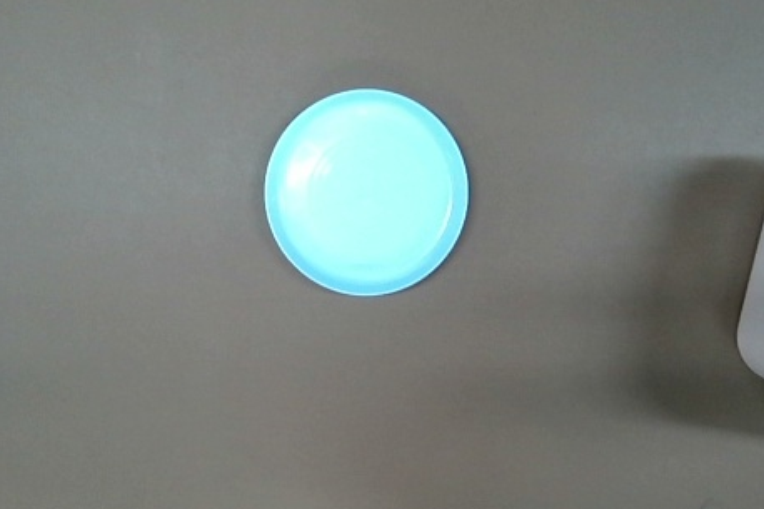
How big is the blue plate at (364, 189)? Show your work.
Physical size ≈ 18.5 cm
Edge pixels: (366, 90), (366, 294)
Size in the image = 294 − 90 = 204 px
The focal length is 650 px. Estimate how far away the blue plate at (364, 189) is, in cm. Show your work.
Depth = focal length × physical size ÷ size in the image = 650 × 18.5 ÷ 204 = 58.9 cm
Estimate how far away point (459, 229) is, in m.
0.597
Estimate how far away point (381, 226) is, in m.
0.606
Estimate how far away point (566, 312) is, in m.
0.620
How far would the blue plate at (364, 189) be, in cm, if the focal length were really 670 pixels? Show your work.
Depth = focal length × physical size ÷ size in the image = 670 × 18.5 ÷ 204 = 60.8 cm
